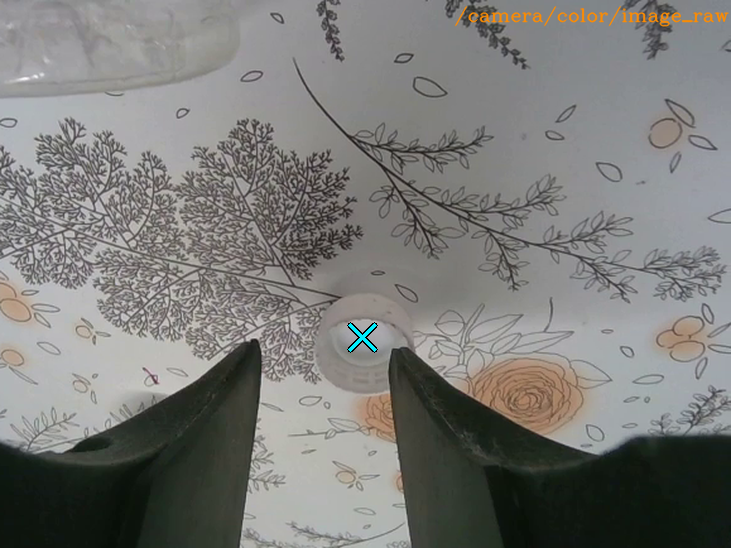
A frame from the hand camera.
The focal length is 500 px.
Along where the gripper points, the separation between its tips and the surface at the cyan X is 0.6 centimetres.
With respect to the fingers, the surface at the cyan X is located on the right.
